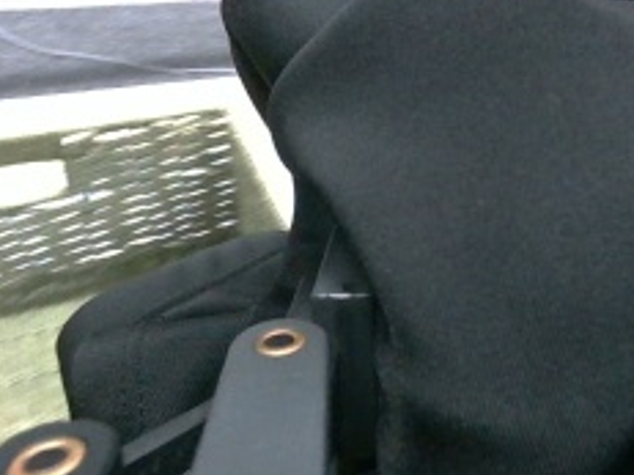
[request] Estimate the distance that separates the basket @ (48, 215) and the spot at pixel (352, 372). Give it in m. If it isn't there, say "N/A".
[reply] Straight line: 0.292 metres.
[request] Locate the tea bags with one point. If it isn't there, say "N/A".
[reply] N/A
